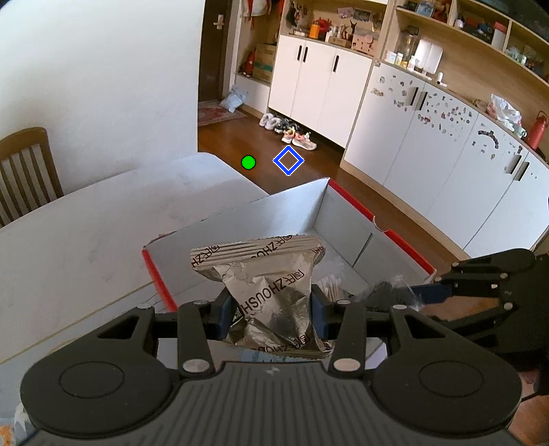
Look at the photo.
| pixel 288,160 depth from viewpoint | 2.05 metres |
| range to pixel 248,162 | 1.96 metres |
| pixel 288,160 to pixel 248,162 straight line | 0.34 metres |
